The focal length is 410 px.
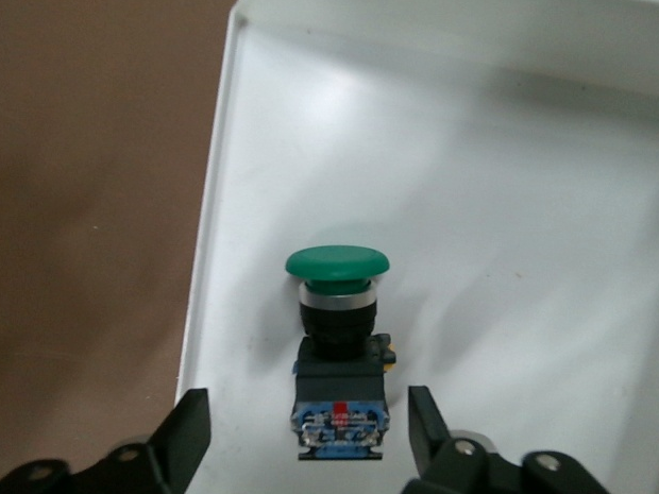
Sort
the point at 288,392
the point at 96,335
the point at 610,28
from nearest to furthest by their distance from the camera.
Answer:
the point at 610,28 < the point at 288,392 < the point at 96,335

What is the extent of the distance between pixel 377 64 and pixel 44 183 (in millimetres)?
205

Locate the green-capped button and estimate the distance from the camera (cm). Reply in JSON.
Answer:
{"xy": [336, 344], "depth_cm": 18.0}

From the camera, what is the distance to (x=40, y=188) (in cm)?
24.5

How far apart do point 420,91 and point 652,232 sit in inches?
5.55

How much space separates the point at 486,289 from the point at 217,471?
0.607 feet

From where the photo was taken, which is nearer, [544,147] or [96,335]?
[544,147]

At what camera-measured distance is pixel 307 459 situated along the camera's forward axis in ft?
0.554

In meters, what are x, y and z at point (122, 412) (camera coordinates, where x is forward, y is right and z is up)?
(0.264, -0.133, -0.107)

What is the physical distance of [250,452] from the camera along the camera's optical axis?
0.774ft

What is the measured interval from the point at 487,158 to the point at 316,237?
9.8 centimetres

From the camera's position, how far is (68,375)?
0.261 metres

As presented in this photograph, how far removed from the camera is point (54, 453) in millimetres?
271

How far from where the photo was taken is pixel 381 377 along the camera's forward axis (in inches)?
6.79

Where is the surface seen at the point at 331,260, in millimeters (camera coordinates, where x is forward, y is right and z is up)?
(183, 1, -6)

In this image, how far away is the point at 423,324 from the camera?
0.726 ft

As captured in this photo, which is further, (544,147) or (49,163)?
(49,163)

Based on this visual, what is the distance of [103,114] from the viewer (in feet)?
0.779
